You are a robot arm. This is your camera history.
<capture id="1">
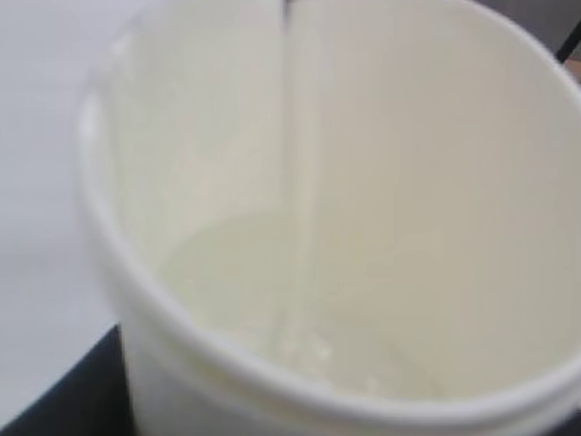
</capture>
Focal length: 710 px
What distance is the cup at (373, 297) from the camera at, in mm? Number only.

129

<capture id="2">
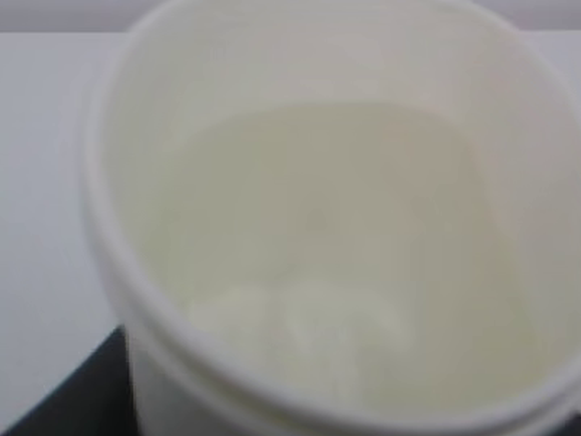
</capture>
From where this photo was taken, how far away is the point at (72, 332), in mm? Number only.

175

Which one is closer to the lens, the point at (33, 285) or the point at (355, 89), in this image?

point at (355, 89)

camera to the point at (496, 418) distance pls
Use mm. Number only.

91

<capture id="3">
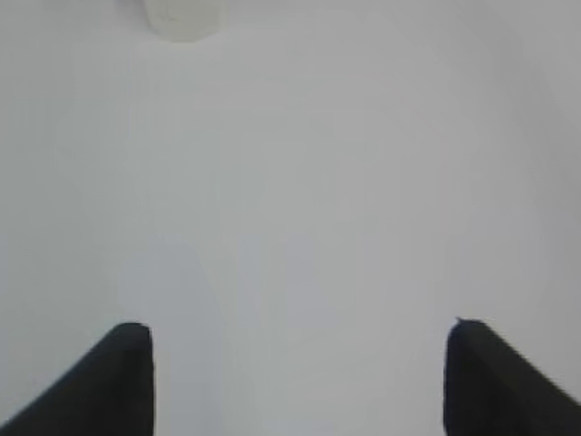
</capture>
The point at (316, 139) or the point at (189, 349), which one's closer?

point at (189, 349)

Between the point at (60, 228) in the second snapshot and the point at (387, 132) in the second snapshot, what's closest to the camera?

point at (387, 132) in the second snapshot

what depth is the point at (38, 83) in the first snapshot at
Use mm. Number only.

405

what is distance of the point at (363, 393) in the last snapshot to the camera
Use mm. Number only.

366

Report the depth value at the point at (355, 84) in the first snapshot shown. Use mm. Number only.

113

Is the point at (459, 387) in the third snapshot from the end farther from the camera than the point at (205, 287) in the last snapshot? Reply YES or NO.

NO

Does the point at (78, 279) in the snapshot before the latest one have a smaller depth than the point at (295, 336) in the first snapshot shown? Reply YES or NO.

NO

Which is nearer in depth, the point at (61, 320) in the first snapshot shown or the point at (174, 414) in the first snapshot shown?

point at (174, 414) in the first snapshot shown

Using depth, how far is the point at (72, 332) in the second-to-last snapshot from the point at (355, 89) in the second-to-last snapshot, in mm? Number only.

98

